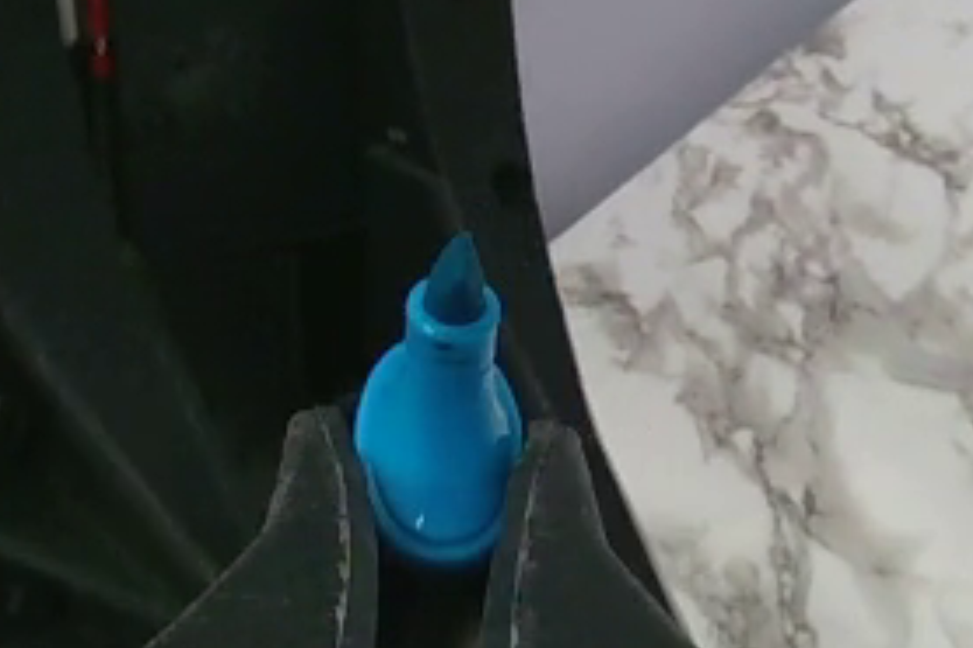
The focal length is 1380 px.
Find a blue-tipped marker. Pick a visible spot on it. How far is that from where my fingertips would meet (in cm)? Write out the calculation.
Where the fingertips would meet: pixel (460, 456), depth ≈ 14.9 cm
Blue-tipped marker: pixel (432, 425), depth ≈ 12.1 cm
Forward = object depth - fingertip depth = 12.1 - 14.9 = -2.8 cm
Right of the fingertips ≈ -0.1 cm
Down from the fingertips ≈ -0.6 cm
Straight-line distance = √(forward² + right² + down²) = √((-2.8)² + (-0.1)² + (-0.6)²) = 2.9 cm
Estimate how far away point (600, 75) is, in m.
0.773
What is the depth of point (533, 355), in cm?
19.2
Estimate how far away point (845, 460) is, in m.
0.533
